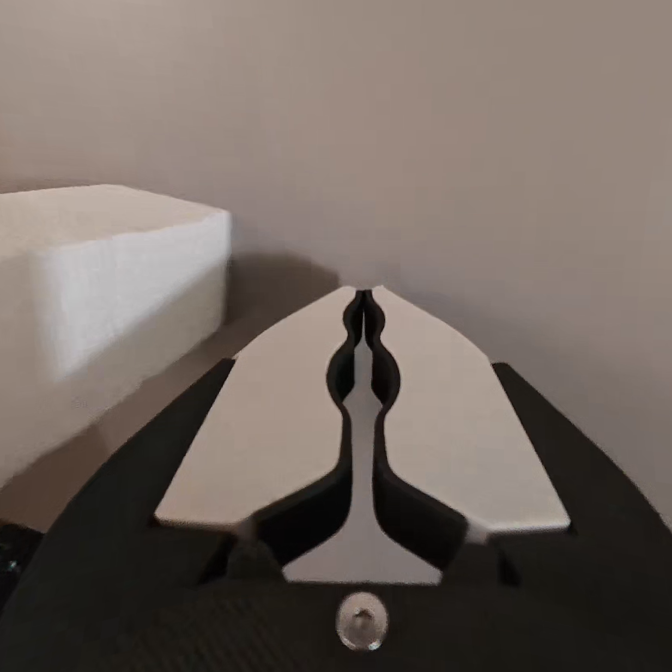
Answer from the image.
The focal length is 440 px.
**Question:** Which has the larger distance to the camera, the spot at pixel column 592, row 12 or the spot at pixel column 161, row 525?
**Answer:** The spot at pixel column 592, row 12.

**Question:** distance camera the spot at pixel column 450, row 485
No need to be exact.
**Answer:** Approx. 7 centimeters.

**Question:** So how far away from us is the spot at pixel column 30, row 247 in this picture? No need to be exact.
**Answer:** Approx. 9 centimeters.

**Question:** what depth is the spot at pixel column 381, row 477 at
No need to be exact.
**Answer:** Approx. 7 centimeters.

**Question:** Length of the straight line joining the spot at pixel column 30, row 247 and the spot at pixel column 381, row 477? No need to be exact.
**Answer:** Approx. 8 centimeters.

